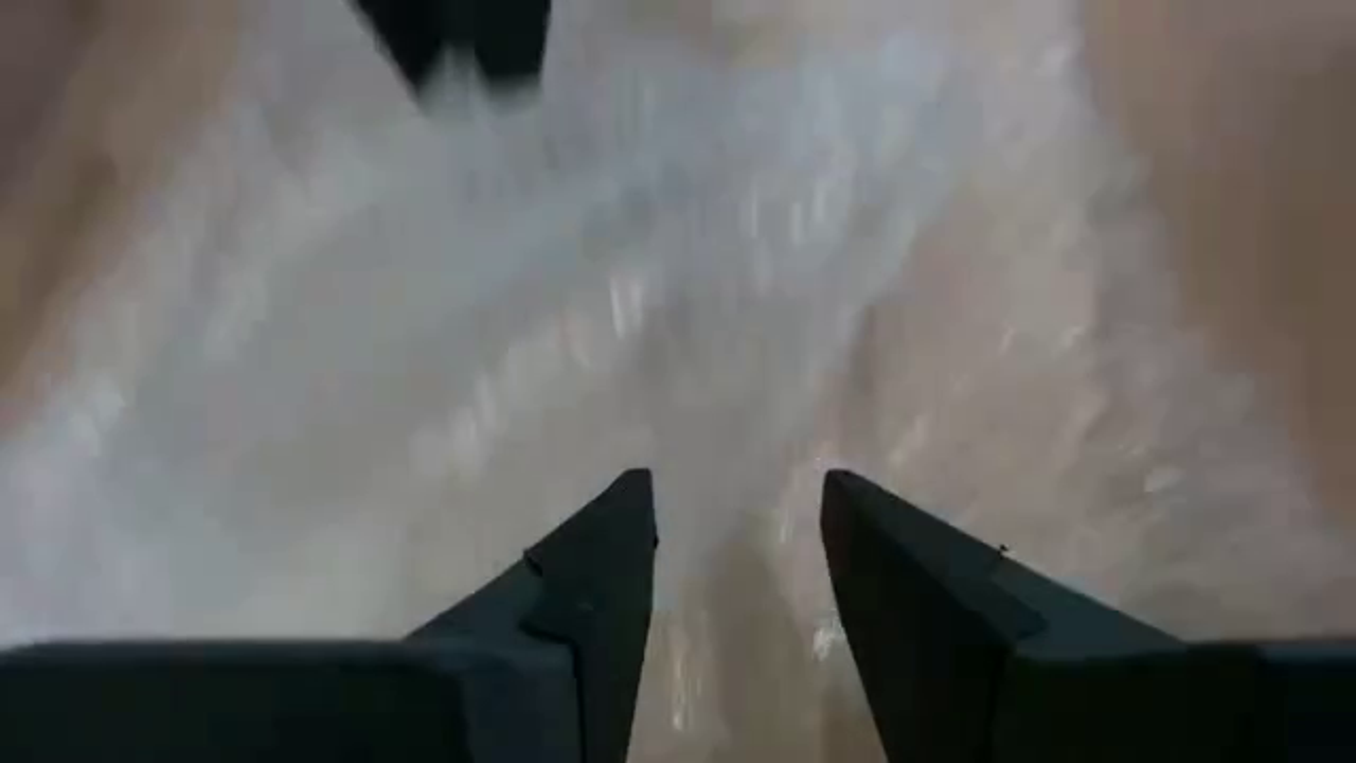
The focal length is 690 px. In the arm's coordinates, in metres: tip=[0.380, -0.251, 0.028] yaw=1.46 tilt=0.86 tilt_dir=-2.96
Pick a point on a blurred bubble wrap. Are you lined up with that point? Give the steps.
Blurred bubble wrap: at (638, 278)
Where the gripper would land if lowered straight down: (781, 547)
Error right in the image: about -0.030 m
Error up in the image: about 0.068 m
Image right, in the arm's axes = (cos(yaw), sin(yaw)) = (cos(1.46), sin(1.46)) = (0.111, 0.994)
Image up, in the arm's axes = (-sin(yaw), cos(yaw)) = (-0.994, 0.111)
Move = error right * image right + error up * image up = -0.030 * (0.111, 0.994) + 0.068 * (-0.994, 0.111) = (-0.071, -0.022) m
Target = tip + move = (0.380, -0.251) + (-0.071, -0.022) = (0.309, -0.273) m
Distance to move = sqrt((-0.071)^2 + (-0.022)^2) = 0.074 m
Lined up (within 0.02 m)? 0.074 >= 0.02, so no
